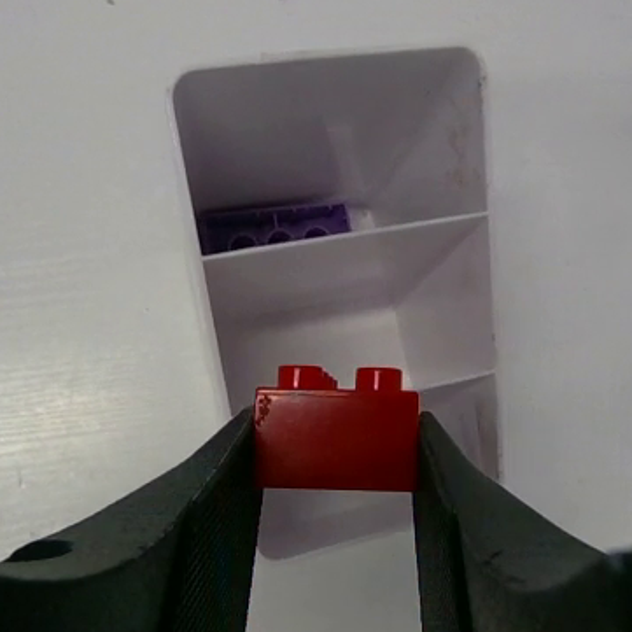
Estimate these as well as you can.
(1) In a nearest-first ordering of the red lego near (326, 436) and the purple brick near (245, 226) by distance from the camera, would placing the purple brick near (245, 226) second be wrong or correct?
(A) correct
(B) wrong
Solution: (A) correct
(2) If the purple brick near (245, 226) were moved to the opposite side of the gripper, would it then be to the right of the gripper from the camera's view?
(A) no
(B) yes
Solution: (B) yes
